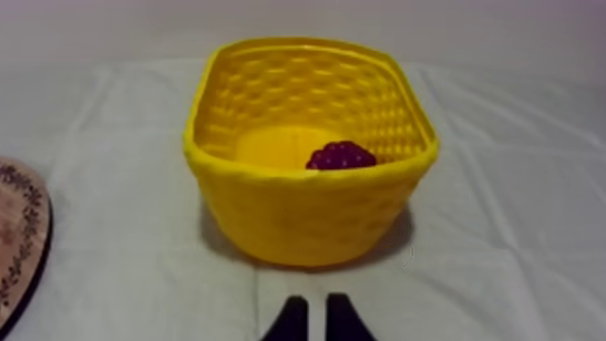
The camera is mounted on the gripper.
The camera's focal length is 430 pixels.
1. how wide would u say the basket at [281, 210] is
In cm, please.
Probably around 16.7 cm.
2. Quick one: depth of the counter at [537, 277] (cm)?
Roughly 35.5 cm from the viewpoint.
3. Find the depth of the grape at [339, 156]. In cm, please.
Around 36.7 cm.
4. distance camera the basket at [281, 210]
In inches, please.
The basket at [281, 210] sits about 10.9 in away.
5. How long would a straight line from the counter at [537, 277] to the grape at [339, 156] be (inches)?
I get 8.2 in.
